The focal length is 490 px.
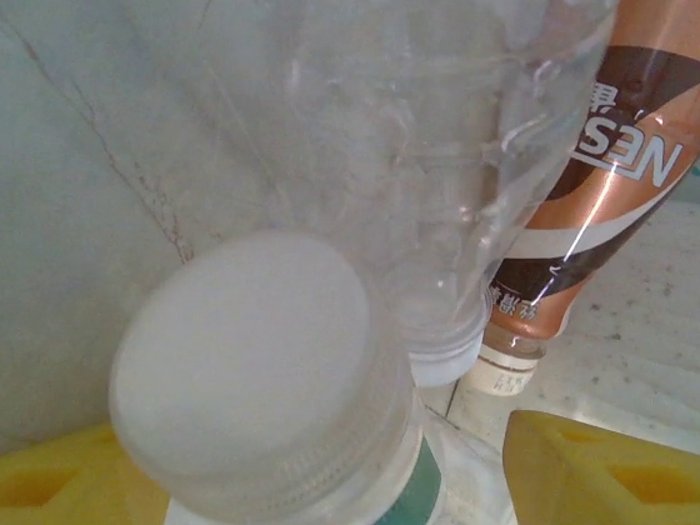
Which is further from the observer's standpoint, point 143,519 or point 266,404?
point 143,519

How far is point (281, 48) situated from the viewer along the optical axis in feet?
0.290

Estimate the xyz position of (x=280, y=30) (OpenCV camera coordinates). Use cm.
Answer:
(-1.2, -4.2, 8.7)

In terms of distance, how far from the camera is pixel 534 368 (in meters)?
0.182

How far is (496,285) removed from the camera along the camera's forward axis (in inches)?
6.62

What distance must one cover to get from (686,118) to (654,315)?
0.274ft

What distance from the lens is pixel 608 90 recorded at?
13.0cm

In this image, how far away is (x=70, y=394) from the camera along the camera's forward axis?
7.9 cm

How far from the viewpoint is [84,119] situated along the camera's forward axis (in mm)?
67

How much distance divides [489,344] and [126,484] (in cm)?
13.2

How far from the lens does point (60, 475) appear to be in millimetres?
69

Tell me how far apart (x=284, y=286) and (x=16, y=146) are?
0.039m

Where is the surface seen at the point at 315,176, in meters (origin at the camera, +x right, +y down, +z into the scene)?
(-0.007, -0.019, 0.106)

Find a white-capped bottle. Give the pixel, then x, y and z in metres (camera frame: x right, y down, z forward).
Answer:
(255, 375), at (-0.011, 0.013, 0.056)

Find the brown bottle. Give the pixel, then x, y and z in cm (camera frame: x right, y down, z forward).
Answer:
(605, 188), at (7.2, -2.1, 14.0)

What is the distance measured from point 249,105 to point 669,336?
171 millimetres

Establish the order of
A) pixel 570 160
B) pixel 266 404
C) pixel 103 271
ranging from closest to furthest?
pixel 266 404 < pixel 103 271 < pixel 570 160

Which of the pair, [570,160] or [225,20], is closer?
[225,20]

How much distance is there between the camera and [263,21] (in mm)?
84
